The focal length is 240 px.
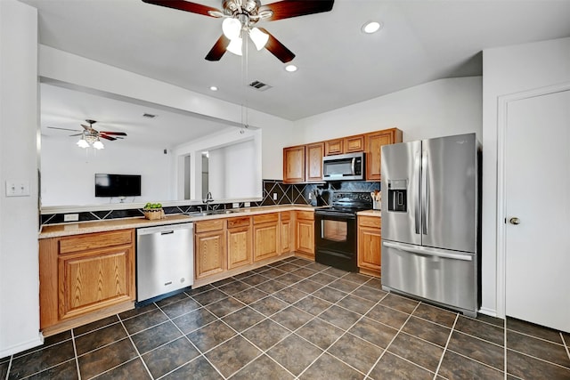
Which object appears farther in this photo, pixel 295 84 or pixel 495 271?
pixel 295 84

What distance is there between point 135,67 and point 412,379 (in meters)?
3.78

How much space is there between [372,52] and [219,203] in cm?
287

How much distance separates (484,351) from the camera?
1776mm

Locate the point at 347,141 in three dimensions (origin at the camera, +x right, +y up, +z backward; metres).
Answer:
(1.01, 0.77, -3.86)

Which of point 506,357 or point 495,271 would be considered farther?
point 495,271

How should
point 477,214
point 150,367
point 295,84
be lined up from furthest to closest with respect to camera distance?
point 295,84
point 477,214
point 150,367

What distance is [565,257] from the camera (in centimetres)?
200

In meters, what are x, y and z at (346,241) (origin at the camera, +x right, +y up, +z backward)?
(0.89, -0.74, -3.46)

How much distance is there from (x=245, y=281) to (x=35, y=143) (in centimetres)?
248

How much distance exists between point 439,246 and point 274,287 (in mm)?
1881

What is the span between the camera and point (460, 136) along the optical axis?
7.52 ft

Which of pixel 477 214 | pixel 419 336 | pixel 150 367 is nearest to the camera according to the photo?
pixel 150 367

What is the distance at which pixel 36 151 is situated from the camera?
6.17 ft

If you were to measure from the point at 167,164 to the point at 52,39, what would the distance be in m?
5.57

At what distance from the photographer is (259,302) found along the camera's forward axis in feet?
8.43

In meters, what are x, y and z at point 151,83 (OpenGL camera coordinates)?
(-1.65, 1.33, -2.98)

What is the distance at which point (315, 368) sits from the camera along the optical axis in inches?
63.7

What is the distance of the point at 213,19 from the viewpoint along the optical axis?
198 centimetres

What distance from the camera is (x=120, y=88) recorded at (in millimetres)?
2736

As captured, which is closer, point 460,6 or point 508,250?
point 460,6

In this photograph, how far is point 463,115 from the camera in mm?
3018

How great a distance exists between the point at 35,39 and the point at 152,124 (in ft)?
10.5
